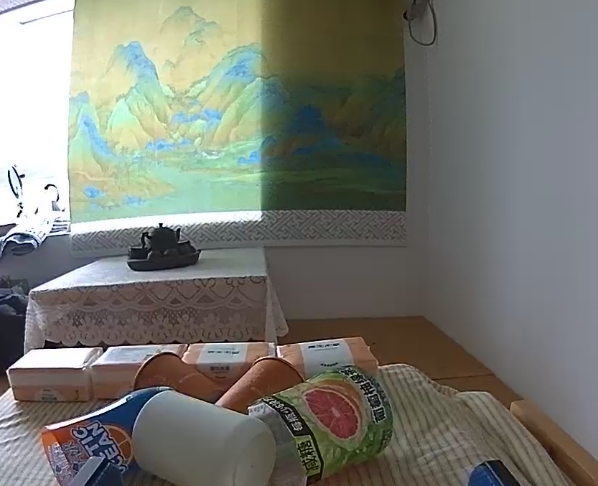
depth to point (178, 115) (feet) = 6
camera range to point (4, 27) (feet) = 7
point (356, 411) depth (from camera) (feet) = 1
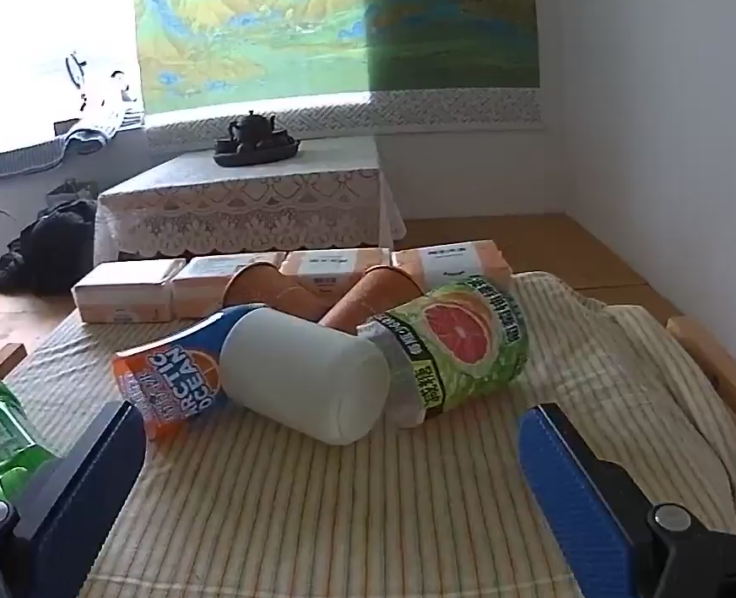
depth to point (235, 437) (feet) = 1
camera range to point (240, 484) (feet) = 1
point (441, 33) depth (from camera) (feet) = 5
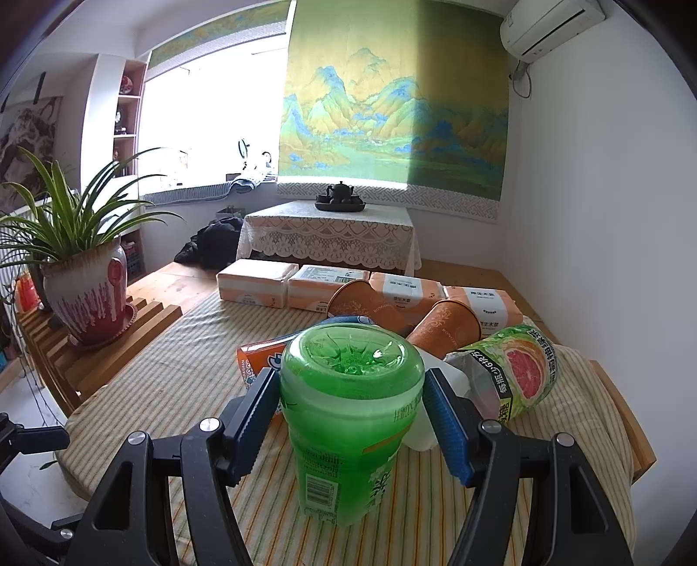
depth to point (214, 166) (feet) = 7
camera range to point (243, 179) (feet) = 5
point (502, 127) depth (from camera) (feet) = 4
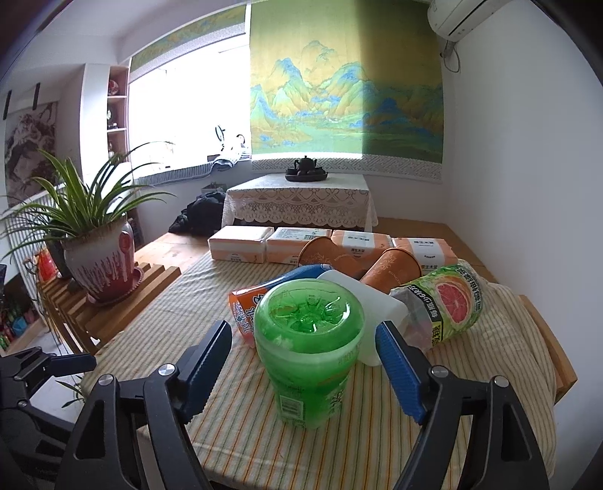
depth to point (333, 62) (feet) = 4
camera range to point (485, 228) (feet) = 3
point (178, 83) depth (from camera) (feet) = 6
